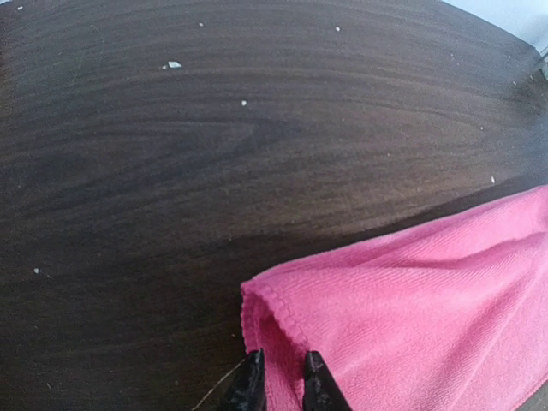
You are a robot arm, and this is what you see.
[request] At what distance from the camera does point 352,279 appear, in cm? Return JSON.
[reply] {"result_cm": 11.4}
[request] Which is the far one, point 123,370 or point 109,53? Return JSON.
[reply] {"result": "point 109,53"}
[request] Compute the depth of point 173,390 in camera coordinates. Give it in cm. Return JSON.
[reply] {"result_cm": 10.4}
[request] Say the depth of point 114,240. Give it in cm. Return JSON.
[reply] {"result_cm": 11.9}
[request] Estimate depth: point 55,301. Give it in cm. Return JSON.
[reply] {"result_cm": 10.2}
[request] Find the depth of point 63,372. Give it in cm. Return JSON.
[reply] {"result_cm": 9.3}
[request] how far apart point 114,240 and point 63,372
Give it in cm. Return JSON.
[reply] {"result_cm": 7.0}
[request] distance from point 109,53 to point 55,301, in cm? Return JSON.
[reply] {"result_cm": 15.7}
